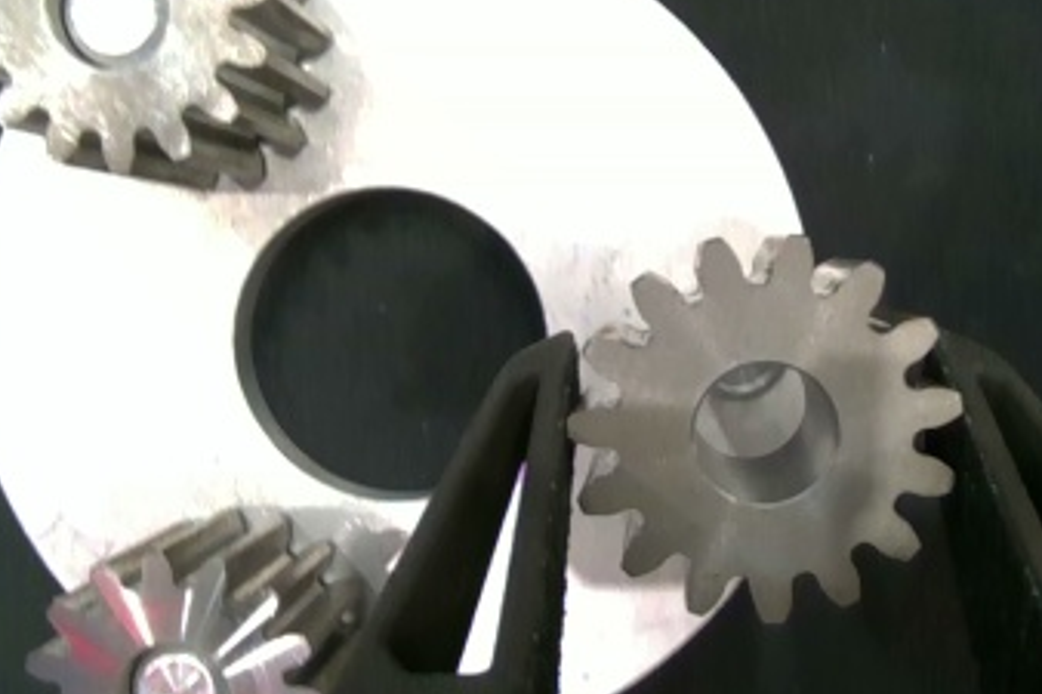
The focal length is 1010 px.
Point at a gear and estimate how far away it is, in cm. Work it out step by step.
Pixel: (753, 374)
Opposite edges: (746, 581), (787, 238)
Apparent span = sqrt((787 - 746)^2 + (581 - 238)^2) = 345 px
Actual span: about 3.5 cm
Distance = focal length * actual span / apparent span = 1010 * 3.5 / 345 = 10.2 cm
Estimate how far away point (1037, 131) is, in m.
0.17
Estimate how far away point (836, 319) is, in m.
0.10
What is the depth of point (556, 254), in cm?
16.0
